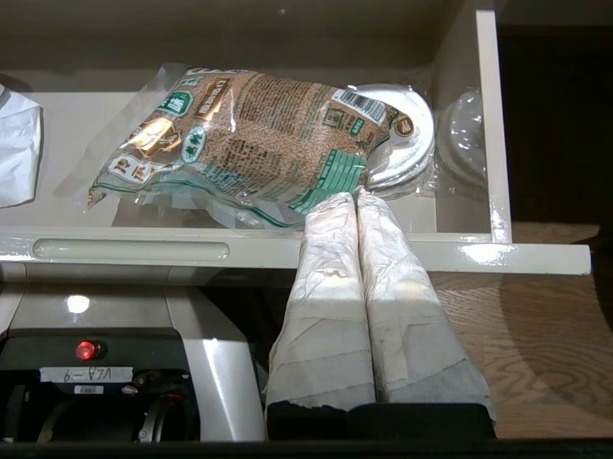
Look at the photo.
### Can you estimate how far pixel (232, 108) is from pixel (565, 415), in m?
0.805 m

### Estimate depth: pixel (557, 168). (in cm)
83.2 cm

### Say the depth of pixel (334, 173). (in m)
0.266 m

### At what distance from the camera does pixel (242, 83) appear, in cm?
28.8 cm

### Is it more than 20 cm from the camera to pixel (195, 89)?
Yep

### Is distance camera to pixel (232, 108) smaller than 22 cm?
Nope

